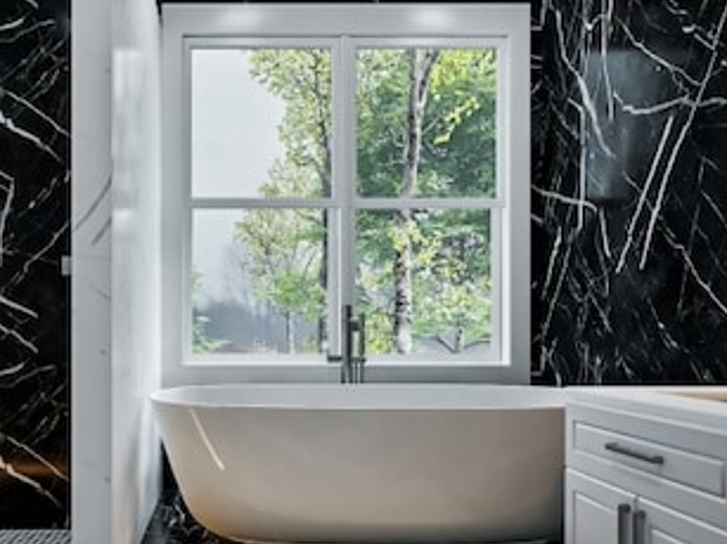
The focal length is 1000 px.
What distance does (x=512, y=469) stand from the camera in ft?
10.9

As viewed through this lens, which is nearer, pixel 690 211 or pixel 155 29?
pixel 690 211

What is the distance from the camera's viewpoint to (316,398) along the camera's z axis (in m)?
4.18

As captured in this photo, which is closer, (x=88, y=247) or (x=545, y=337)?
(x=88, y=247)

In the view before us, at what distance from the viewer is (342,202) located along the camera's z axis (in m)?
4.61

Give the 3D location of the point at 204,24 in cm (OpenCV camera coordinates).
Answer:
(-71, -111, 449)

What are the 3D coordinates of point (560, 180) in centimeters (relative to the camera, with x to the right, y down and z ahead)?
(83, -39, 446)

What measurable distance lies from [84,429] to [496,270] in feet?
8.32

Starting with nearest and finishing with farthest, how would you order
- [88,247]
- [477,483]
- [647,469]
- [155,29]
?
[647,469]
[88,247]
[477,483]
[155,29]

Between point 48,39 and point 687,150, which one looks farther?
point 48,39

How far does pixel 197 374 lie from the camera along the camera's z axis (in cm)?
443

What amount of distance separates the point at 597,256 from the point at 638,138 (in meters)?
0.51

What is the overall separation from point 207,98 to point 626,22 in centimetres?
184

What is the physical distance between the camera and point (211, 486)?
3.31 metres

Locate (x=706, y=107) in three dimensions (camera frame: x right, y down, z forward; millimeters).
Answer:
(1048, -503, 3299)

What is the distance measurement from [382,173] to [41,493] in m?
2.10

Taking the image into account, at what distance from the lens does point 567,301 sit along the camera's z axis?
14.2 ft

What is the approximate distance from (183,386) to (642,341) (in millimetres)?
1870

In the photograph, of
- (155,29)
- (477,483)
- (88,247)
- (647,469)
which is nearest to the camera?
(647,469)

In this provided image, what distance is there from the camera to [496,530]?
11.1 feet

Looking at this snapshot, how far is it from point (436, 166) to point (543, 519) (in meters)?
1.88

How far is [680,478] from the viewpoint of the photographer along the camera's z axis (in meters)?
1.99

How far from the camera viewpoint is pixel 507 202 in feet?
15.4
